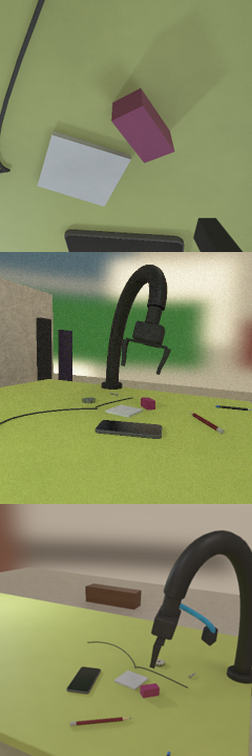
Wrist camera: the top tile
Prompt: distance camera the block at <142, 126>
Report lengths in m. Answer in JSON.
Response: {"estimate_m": 0.202}

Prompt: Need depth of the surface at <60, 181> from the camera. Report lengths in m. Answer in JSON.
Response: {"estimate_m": 0.269}

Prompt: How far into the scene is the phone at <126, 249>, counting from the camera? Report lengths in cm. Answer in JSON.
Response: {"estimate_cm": 33.6}

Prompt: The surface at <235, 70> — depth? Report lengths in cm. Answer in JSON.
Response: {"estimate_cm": 20.6}

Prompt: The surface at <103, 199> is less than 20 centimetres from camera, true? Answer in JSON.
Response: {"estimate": false}

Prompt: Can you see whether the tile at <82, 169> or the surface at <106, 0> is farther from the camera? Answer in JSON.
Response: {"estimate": "tile at <82, 169>"}

